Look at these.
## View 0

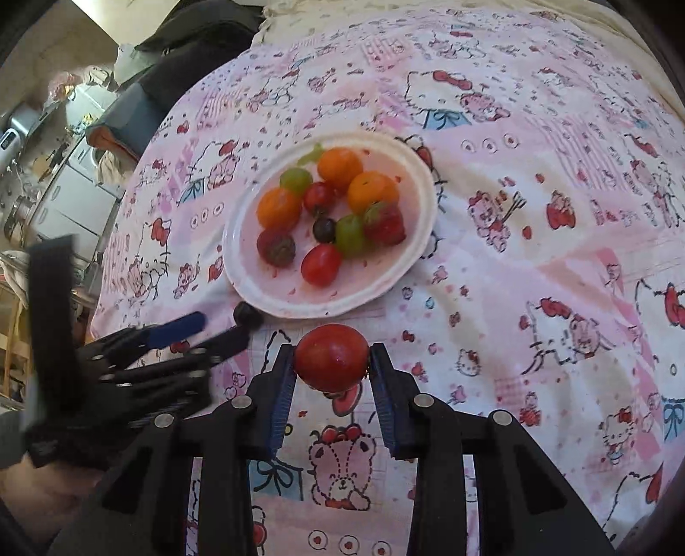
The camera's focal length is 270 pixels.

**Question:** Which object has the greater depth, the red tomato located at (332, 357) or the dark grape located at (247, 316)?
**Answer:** dark grape

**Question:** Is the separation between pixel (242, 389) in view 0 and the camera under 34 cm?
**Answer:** Yes

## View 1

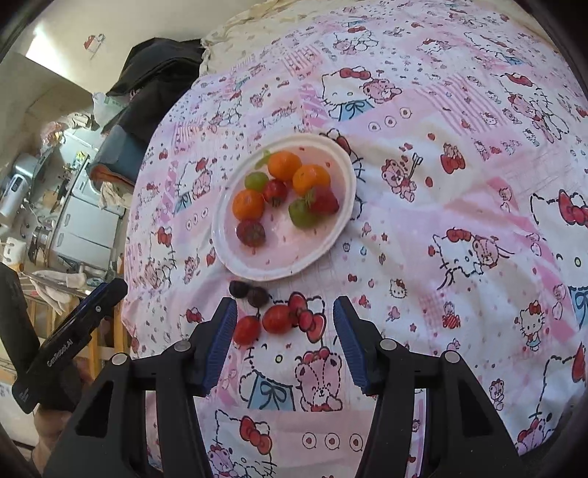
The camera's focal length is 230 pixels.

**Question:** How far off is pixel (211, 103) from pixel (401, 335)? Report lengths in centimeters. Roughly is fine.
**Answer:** 64

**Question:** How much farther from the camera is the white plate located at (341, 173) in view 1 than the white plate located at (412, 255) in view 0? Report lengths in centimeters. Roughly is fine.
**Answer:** 6

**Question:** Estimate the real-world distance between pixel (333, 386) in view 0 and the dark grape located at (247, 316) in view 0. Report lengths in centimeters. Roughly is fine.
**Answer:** 12

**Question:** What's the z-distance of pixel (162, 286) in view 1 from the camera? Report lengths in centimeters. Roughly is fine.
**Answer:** 36

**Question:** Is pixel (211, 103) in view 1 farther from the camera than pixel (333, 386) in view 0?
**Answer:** Yes

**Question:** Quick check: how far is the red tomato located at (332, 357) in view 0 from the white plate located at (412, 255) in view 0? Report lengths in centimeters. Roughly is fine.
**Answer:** 10

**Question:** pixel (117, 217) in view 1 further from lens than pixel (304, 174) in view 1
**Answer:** Yes

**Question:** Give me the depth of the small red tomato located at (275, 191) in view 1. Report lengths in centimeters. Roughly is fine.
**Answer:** 27

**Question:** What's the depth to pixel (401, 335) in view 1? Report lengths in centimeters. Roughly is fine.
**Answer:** 16

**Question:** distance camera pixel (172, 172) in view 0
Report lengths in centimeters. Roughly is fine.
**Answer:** 34

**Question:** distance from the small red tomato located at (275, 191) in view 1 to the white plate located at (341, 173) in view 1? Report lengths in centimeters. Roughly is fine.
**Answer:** 8

